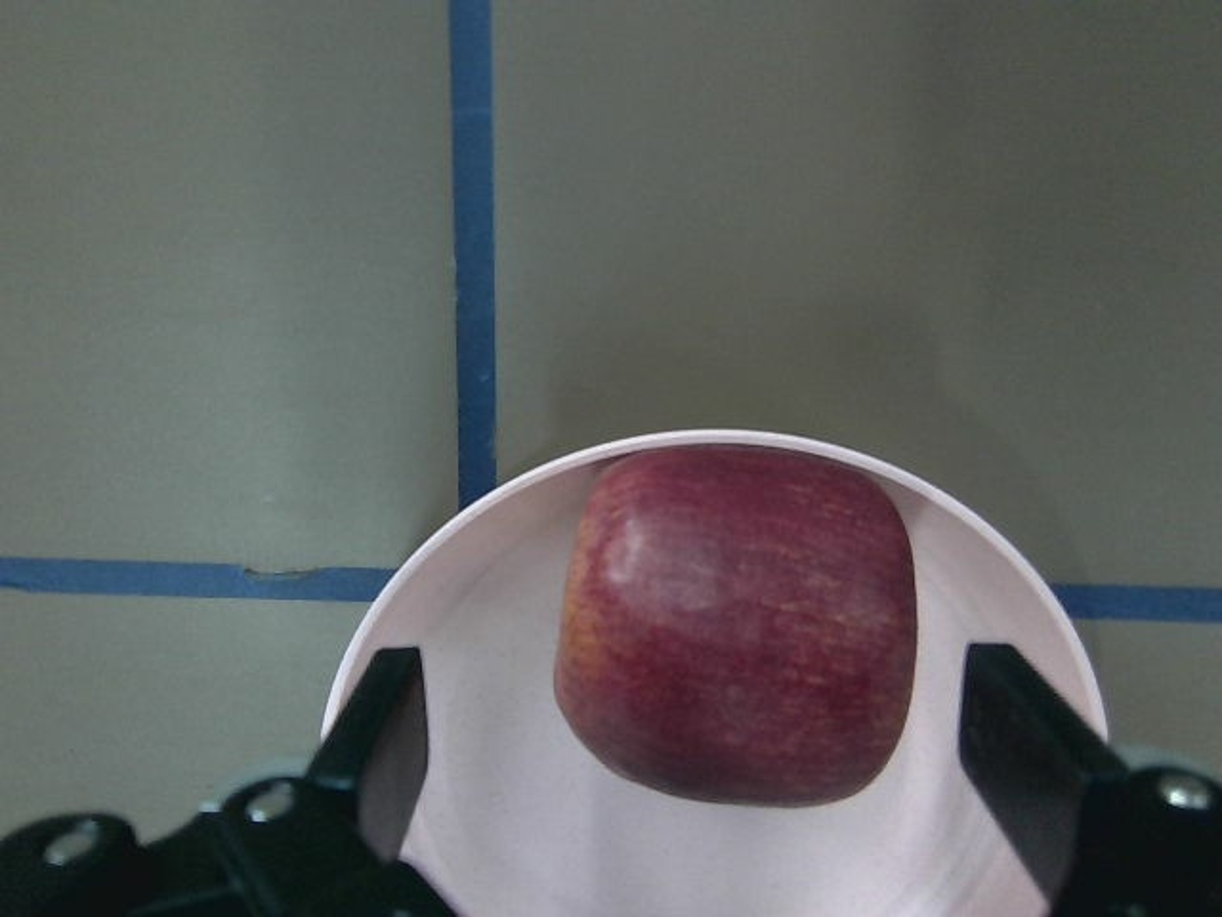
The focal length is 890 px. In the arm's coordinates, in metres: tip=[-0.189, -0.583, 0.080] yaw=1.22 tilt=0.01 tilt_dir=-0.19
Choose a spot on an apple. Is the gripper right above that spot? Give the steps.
Apple: pixel (734, 621)
Where the gripper would land: (690, 671)
Offset right in the image ≈ 0.007 m
Offset up in the image ≈ 0.010 m
Image right, in the arm's axes = (cos(yaw), sin(yaw)) = (cos(1.22), sin(1.22)) = (0.344, 0.939)
Image up, in the arm's axes = (-sin(yaw), cos(yaw)) = (-0.939, 0.344)
Move = offset right × image right + offset up × image up = 0.007 × (0.344, 0.939) + 0.010 × (-0.939, 0.344) = (-0.007, 0.010) m
New position = tip + move = (-0.189, -0.583) + (-0.007, 0.010) = (-0.196, -0.573) m
Length of the move = √((-0.007)² + 0.010²) = 0.012 m
Lined up (within 0.02 m)? 0.012 < 0.02, so yes
